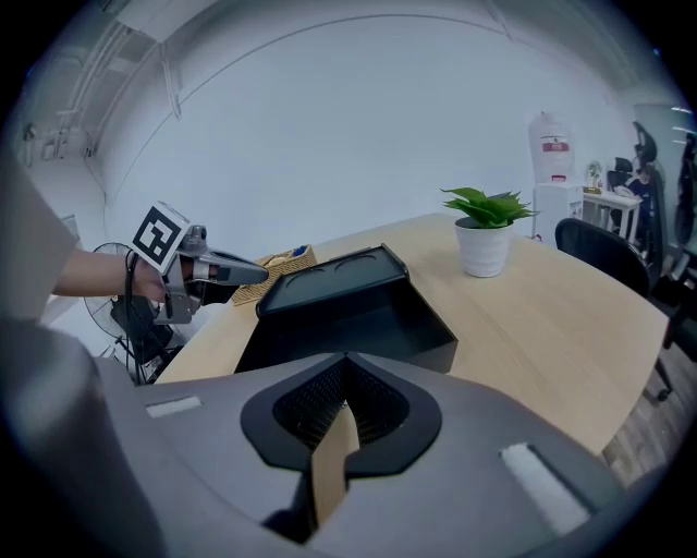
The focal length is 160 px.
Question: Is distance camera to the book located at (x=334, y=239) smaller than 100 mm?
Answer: not visible

